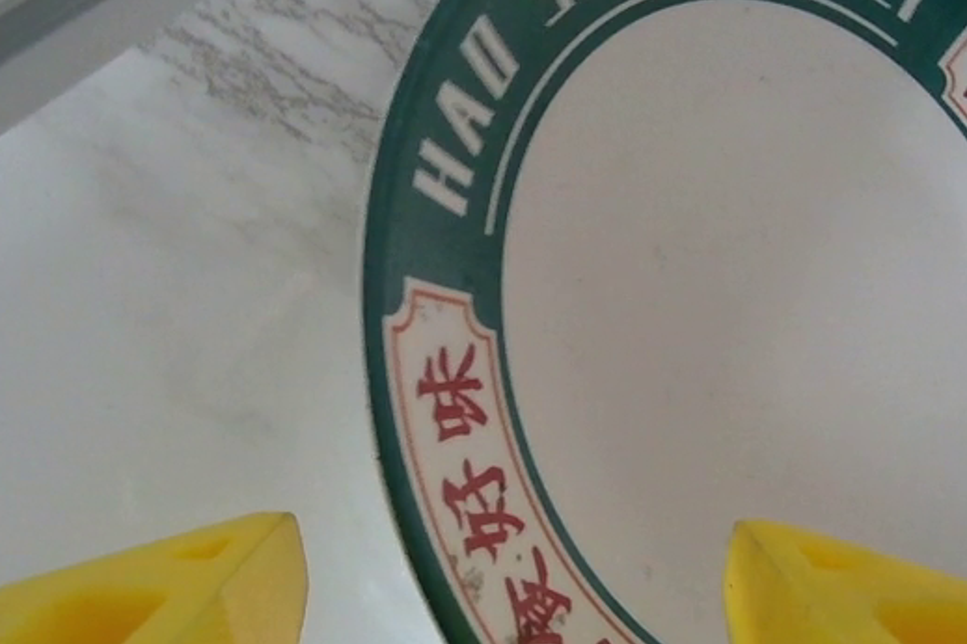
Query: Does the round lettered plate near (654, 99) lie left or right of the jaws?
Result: To reach the round lettered plate near (654, 99), the hand has to go right.
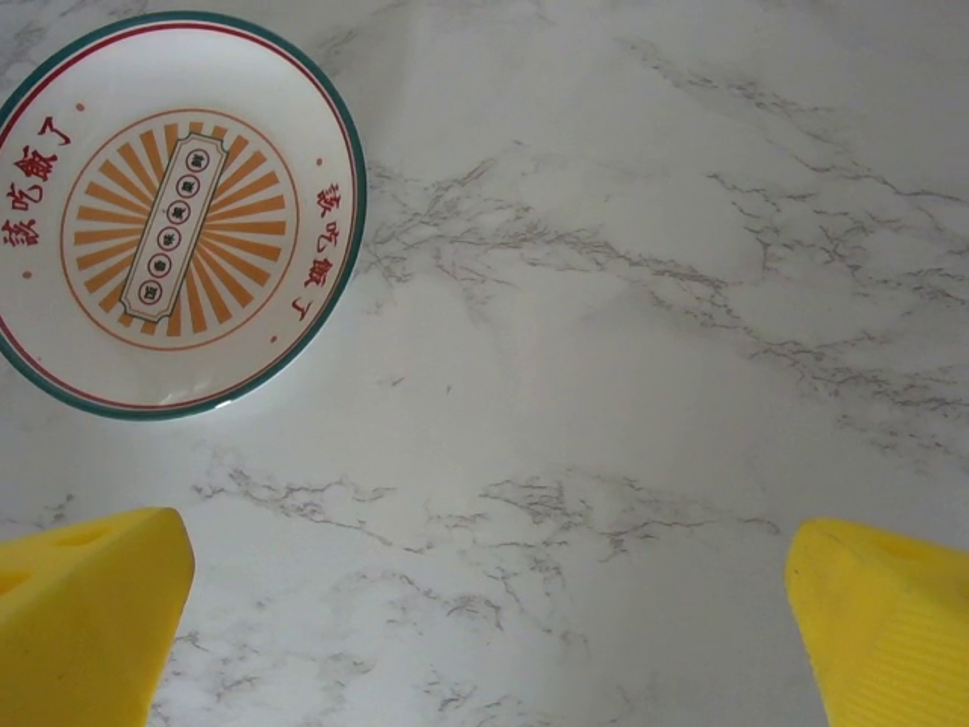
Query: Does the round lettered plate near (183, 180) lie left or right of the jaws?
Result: To reach the round lettered plate near (183, 180), the hand has to go left.
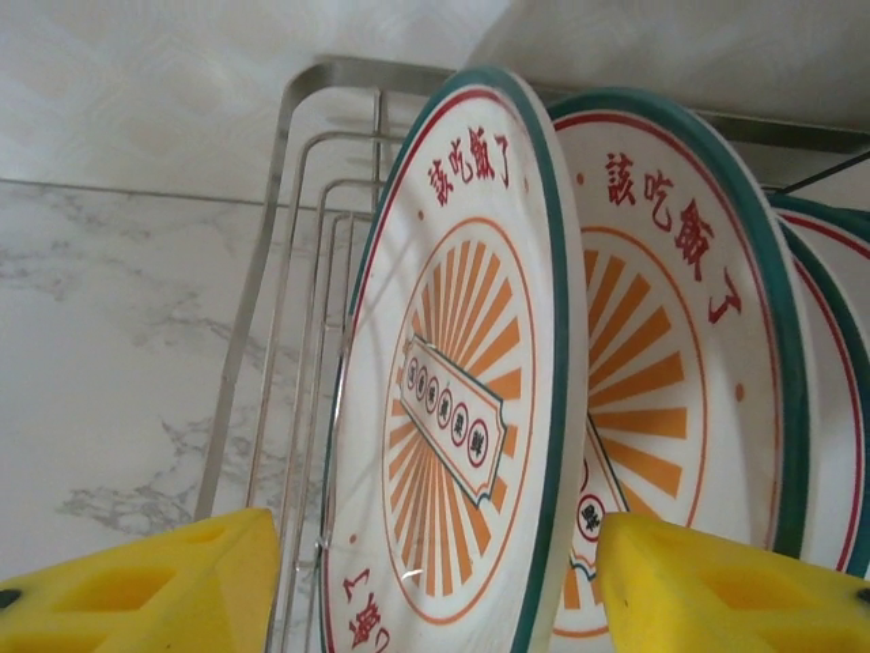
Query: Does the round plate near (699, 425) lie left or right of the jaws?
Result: To reach the round plate near (699, 425), the hand has to go right.
